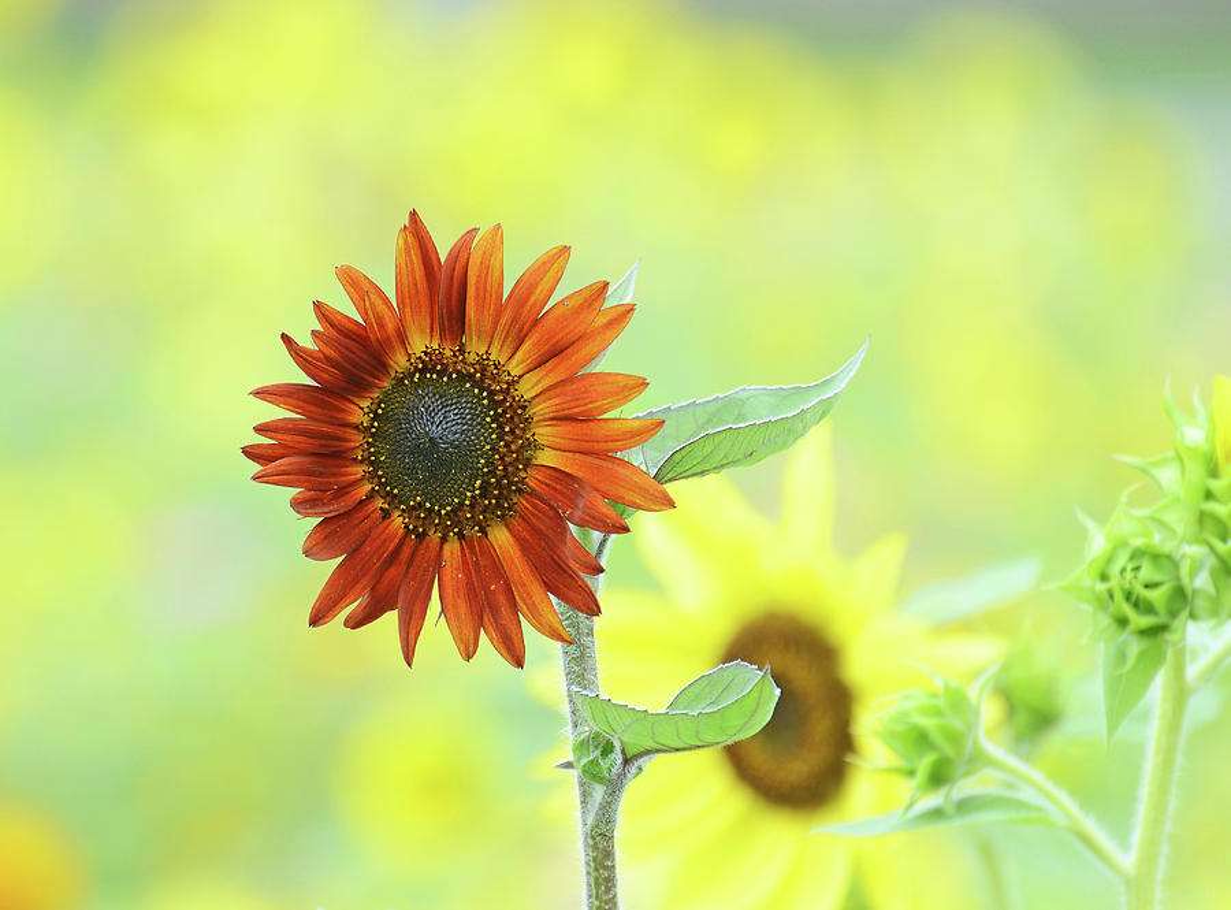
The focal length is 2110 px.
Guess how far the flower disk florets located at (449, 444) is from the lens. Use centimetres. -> About 54.6 cm.
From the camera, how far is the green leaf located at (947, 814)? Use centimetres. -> Looks like 65.9 cm.
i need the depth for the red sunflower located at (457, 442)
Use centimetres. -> The red sunflower located at (457, 442) sits about 54.7 cm away.
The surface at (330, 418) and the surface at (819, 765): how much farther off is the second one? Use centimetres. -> Looks like 25.9 cm.
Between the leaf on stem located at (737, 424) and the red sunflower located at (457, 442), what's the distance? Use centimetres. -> approx 7.3 cm
